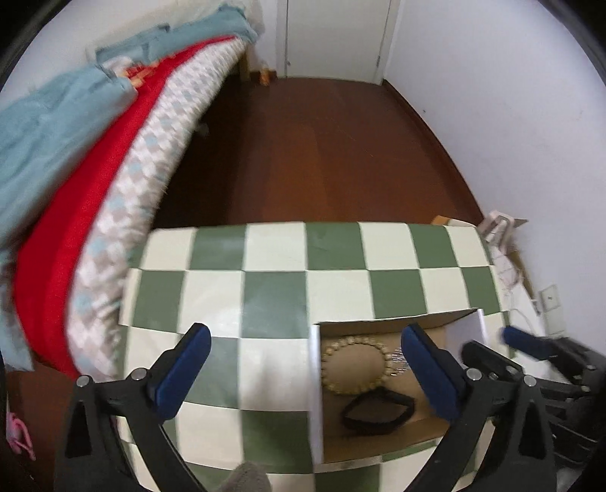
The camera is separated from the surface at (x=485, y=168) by 0.784 meters.
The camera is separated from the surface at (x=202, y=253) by 0.280 meters.
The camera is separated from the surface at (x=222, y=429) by 0.185 meters.
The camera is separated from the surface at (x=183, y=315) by 0.241 meters.
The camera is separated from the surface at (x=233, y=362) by 0.222 meters.
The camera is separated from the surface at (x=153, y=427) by 0.041 meters.
